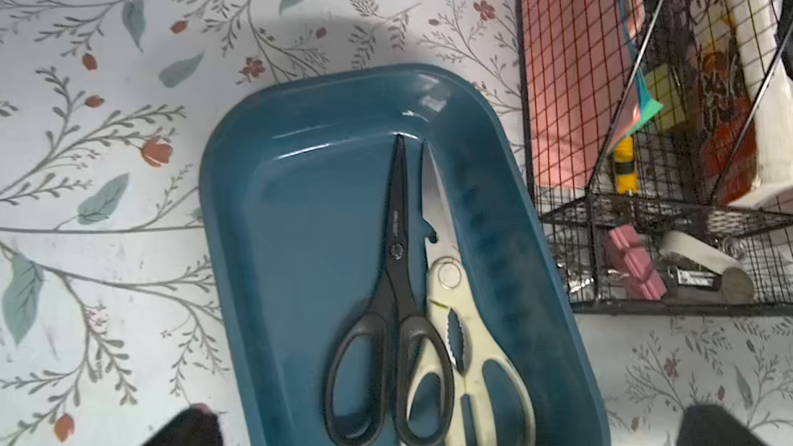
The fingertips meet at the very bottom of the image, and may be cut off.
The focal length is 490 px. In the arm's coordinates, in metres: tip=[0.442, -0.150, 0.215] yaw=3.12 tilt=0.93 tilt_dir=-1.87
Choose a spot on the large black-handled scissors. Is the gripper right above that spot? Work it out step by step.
Large black-handled scissors: at (389, 294)
Going straight down, the gripper lands at: (318, 398)
Error right in the picture ≈ 0.036 m
Error up in the picture ≈ 0.053 m
Picture right, in the arm's axes = (cos(yaw), sin(yaw)) = (cos(3.12), sin(3.12)) = (-1.000, 0.022)
Picture up, in the arm's axes = (-sin(yaw), cos(yaw)) = (-0.022, -1.000)
Move = error right × picture right + error up × picture up = 0.036 × (-1.000, 0.022) + 0.053 × (-0.022, -1.000) = (-0.037, -0.052) m
New position = tip + move = (0.442, -0.150) + (-0.037, -0.052) = (0.405, -0.202) m
Length of the move = √((-0.037)² + (-0.052)²) = 0.064 m
Lined up (within 0.02 m)? 0.064 ≥ 0.02, so no
